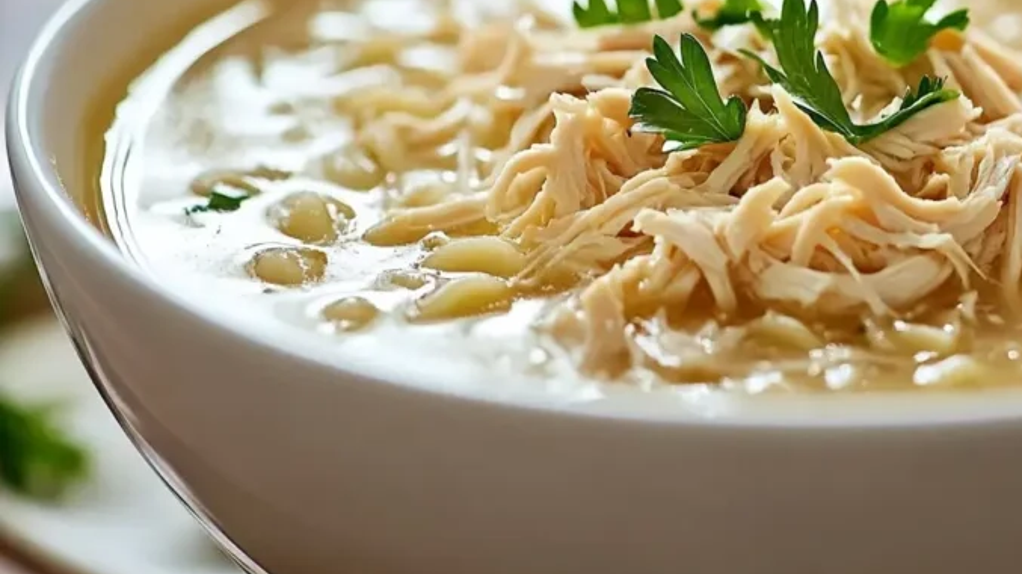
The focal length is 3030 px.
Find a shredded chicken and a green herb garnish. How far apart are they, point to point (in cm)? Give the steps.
Shredded chicken: at (785, 180), depth ≈ 30.6 cm
Green herb garnish: at (821, 82), depth ≈ 31.6 cm
Offset in the image plane ≈ 1.1 cm
Depth offset = 31.6 - 30.6 = 1.0 cm
Straight-line distance = √(offset in the image plane² + depth offset²) = √(1.1² + 1.0²) = 1.5 cm
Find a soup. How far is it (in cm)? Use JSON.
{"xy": [806, 148], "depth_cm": 30.9}
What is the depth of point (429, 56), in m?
0.36
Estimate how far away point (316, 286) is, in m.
0.31
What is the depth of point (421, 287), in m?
0.31
